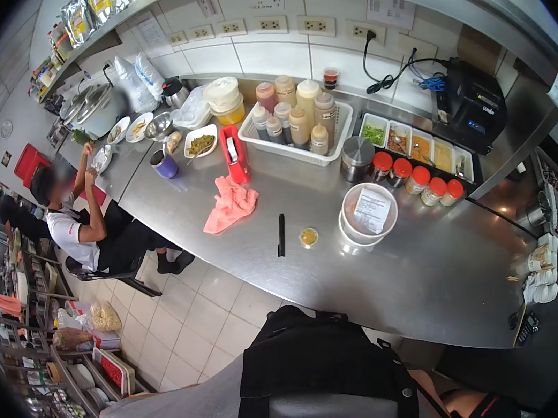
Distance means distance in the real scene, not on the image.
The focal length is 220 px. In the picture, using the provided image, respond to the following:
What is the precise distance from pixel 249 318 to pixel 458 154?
147.9 cm

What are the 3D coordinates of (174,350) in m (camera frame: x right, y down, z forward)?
(-0.870, 1.172, 1.329)

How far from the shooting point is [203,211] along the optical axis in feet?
2.346

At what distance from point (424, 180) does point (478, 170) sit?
265 millimetres

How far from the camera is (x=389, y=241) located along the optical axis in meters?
0.628

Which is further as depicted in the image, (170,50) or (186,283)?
(186,283)

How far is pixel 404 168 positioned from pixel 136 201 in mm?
1053

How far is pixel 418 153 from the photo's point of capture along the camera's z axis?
2.011 ft

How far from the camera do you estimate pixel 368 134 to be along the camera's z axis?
69.5 centimetres

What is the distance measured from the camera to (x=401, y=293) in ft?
1.811

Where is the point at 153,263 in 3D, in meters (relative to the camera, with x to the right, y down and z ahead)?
(-1.107, 0.482, 1.610)

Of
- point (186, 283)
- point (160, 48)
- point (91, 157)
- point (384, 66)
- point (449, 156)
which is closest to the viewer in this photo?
point (384, 66)

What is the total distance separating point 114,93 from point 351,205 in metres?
1.549

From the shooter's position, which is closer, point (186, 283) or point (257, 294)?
point (257, 294)

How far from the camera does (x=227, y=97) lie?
713mm

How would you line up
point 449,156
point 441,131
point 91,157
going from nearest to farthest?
point 441,131 < point 449,156 < point 91,157

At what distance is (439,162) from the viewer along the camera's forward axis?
0.557 m

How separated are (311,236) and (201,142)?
57.9 centimetres

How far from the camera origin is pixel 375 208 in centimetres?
46.7

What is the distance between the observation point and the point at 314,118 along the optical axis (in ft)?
2.024

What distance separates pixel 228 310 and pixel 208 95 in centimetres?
134.3

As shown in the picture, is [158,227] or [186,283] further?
[186,283]

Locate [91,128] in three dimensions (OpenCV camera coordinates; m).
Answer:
(-1.353, -0.569, 1.008)
